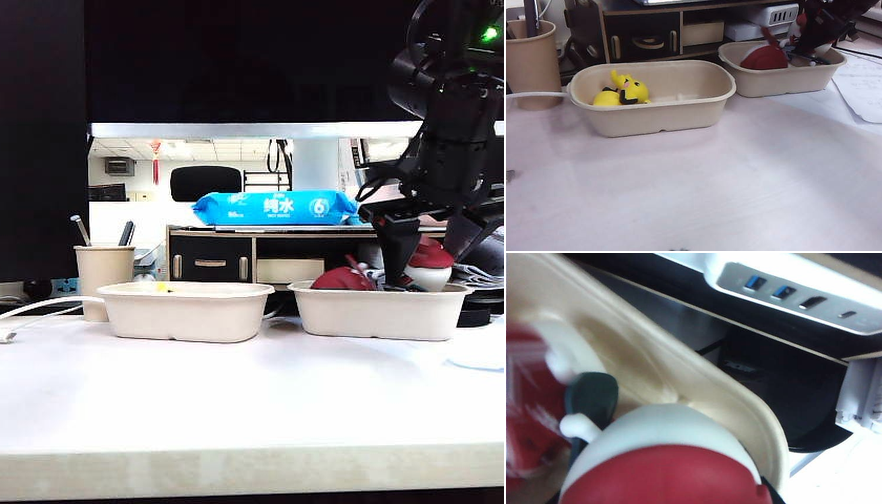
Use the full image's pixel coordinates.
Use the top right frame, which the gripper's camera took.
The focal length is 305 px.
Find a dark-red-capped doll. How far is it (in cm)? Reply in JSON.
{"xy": [763, 58], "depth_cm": 40.9}
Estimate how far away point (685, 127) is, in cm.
35.9
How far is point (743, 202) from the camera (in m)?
0.277
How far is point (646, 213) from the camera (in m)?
0.261
